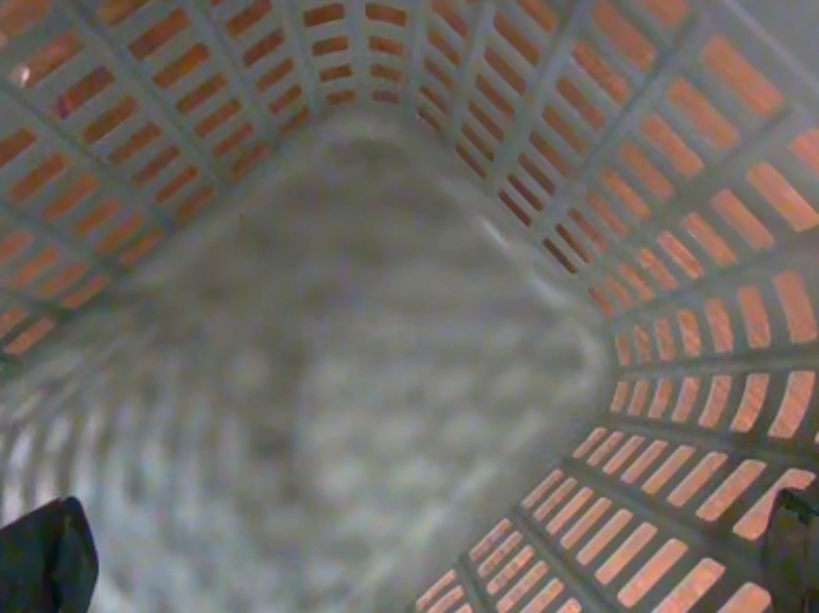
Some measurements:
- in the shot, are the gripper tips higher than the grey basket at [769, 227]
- No.
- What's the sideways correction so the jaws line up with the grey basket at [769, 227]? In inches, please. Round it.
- 4 inches to the right.
